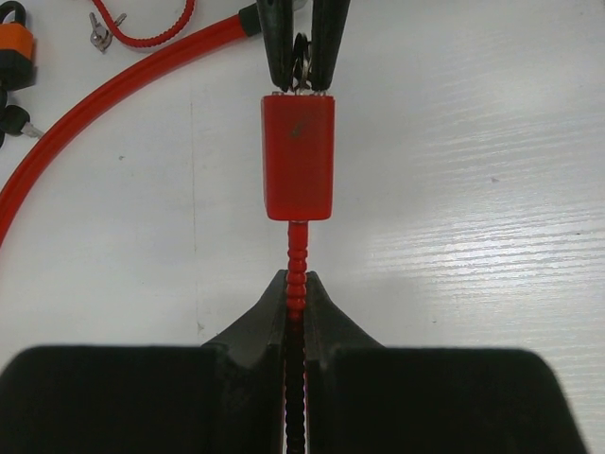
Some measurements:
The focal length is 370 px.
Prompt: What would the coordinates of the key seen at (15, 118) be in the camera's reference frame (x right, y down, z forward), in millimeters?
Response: (-219, -86, 275)

